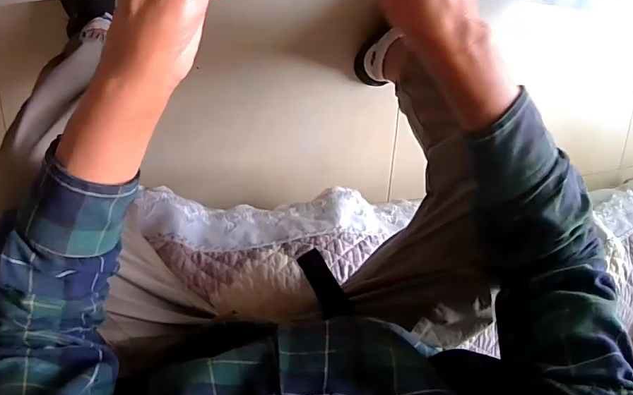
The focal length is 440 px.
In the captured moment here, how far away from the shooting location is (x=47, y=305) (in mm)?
244

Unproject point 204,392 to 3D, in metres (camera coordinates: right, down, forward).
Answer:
(-0.074, 0.144, 0.286)

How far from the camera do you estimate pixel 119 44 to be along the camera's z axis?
18.2cm

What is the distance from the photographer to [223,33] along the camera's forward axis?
748mm

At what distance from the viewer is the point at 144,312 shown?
1.277 ft

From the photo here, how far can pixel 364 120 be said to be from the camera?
864 mm

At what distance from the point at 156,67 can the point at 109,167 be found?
0.066m

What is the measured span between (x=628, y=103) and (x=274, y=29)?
3.392 ft

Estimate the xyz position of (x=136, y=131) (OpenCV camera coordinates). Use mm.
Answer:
(-100, -35, 227)

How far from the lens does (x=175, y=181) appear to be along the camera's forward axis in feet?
2.905

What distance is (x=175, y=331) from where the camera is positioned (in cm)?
44.2

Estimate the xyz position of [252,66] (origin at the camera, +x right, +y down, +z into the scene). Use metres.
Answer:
(-0.119, -0.247, 0.787)

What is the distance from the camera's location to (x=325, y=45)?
77.6 cm

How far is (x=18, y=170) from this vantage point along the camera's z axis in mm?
289
